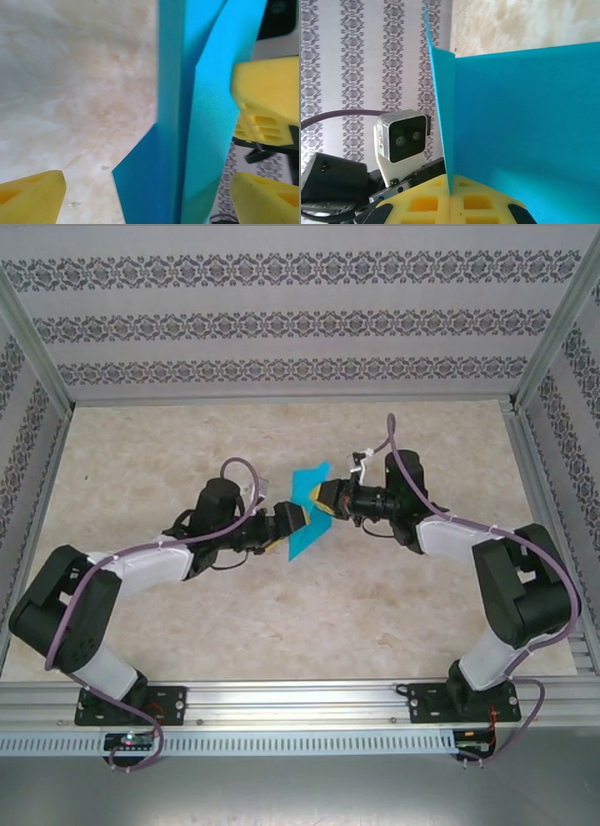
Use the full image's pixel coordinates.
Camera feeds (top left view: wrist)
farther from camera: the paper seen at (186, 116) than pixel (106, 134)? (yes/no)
no

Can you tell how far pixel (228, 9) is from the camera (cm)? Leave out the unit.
6.6

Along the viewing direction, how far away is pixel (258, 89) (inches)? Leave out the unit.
2.7

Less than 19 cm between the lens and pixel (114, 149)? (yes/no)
no

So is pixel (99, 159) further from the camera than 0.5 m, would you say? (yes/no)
no

